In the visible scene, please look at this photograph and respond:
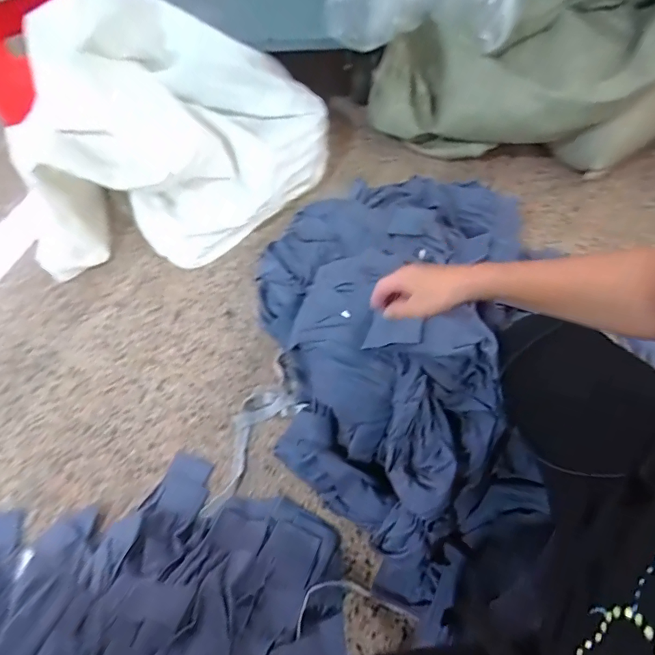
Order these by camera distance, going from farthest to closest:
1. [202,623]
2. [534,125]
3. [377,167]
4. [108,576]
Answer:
[377,167] → [534,125] → [108,576] → [202,623]

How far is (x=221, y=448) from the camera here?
0.770 meters

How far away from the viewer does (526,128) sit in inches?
38.05

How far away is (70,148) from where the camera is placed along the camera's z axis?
949 mm

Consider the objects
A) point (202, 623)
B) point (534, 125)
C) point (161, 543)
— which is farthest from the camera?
point (534, 125)

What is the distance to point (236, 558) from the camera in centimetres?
60.7

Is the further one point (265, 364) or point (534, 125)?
point (534, 125)

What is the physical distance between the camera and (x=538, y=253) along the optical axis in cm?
92.8

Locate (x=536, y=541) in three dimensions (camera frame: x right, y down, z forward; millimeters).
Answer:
(319, 326, 632)

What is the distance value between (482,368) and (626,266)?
309mm

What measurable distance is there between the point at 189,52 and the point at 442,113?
1.969ft

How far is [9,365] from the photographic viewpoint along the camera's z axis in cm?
86.8

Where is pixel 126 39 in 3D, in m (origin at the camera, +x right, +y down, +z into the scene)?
(-0.436, -0.622, 0.930)

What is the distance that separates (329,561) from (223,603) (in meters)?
0.186

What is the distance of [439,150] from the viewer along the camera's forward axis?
43.00 inches

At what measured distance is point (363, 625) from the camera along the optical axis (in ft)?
2.054

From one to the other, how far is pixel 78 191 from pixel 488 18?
1002 millimetres

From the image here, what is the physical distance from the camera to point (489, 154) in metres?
1.062

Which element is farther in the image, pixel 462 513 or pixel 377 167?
pixel 377 167

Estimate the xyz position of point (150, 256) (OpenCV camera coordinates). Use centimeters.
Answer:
(-40.4, -16.1, 97.6)

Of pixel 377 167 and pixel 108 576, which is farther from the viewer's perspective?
pixel 377 167

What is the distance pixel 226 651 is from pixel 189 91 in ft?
3.592

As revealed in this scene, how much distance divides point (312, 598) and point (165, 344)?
1.799 feet
